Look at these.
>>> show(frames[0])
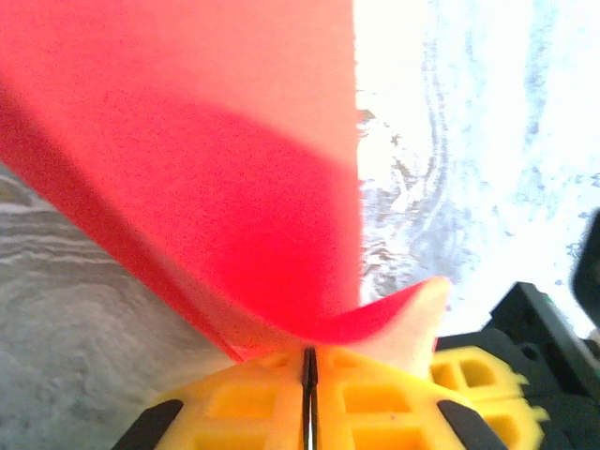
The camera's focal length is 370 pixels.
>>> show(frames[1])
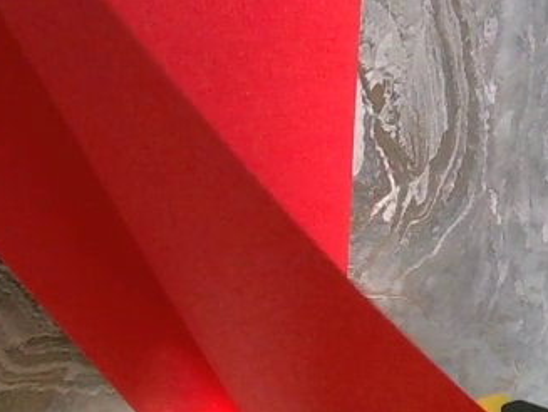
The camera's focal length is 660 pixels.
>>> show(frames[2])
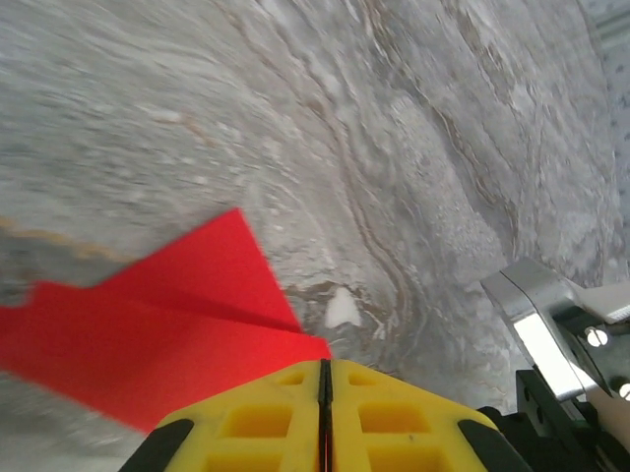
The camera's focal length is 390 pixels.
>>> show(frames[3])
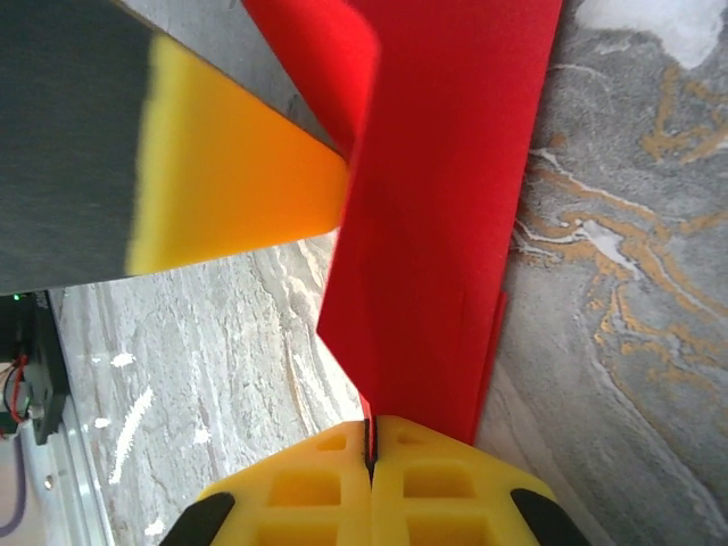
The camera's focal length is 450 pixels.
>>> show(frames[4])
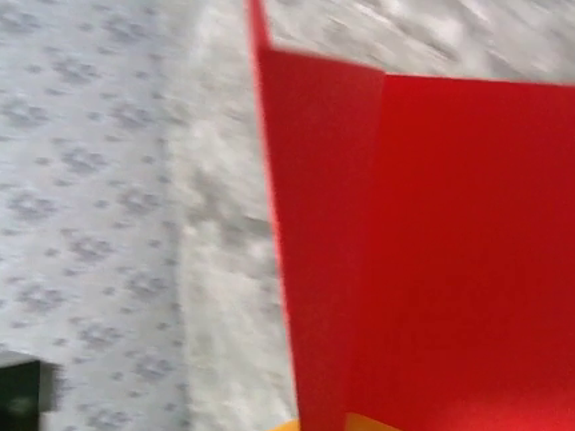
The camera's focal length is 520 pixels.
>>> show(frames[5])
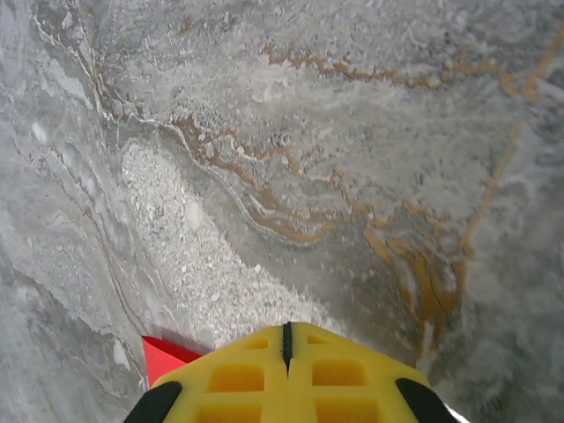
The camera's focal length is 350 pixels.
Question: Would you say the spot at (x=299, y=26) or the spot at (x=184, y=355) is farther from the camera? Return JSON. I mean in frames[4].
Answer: {"answer": "spot at (x=184, y=355)"}

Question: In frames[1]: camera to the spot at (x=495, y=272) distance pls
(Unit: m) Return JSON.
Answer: {"answer_m": 0.192}

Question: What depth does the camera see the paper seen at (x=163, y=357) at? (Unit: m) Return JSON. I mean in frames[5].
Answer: {"answer_m": 0.163}

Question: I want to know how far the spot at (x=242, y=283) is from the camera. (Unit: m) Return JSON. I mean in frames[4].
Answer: {"answer_m": 0.433}

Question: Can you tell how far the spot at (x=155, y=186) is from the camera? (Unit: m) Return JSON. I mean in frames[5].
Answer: {"answer_m": 0.160}

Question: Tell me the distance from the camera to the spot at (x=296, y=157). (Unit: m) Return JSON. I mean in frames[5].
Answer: {"answer_m": 0.105}

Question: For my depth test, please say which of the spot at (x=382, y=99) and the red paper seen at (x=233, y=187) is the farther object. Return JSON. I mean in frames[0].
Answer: {"answer": "spot at (x=382, y=99)"}

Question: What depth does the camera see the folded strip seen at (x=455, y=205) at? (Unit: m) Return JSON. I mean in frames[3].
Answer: {"answer_m": 0.079}

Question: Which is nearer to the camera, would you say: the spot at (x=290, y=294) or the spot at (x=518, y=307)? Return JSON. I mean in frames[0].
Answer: {"answer": "spot at (x=290, y=294)"}

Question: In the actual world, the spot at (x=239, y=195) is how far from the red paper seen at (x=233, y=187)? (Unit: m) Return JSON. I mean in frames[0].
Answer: {"answer_m": 0.002}

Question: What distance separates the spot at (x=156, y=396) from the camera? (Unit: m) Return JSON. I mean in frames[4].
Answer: {"answer_m": 0.709}

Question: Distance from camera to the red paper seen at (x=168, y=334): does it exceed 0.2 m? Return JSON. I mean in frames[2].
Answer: {"answer": false}

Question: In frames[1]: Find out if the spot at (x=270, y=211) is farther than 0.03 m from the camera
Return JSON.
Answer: {"answer": true}

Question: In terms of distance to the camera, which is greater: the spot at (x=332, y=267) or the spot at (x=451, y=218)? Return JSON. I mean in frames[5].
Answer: {"answer": "spot at (x=332, y=267)"}

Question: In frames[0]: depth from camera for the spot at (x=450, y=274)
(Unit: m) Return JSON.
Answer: {"answer_m": 0.199}

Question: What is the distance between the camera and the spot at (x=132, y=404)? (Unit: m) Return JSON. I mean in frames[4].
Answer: {"answer_m": 0.696}

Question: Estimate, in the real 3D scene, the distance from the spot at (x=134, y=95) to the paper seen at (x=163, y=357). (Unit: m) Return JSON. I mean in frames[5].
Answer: {"answer_m": 0.126}

